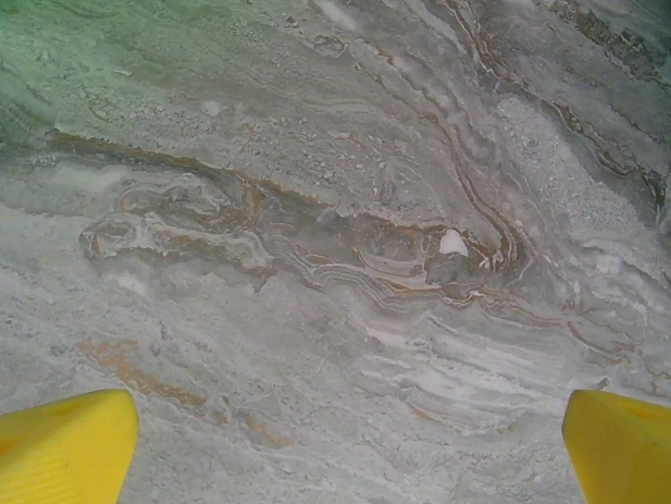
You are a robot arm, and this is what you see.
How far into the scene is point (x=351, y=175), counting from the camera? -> Looks like 28.0 centimetres.
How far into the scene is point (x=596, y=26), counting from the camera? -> Looks like 35.9 centimetres.
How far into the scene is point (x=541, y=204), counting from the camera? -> Looks like 31.3 centimetres.
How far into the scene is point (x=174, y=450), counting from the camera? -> Looks like 22.8 centimetres.
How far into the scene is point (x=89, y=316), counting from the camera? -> Looks like 22.9 centimetres.
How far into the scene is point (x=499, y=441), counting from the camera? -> Looks like 27.4 centimetres.
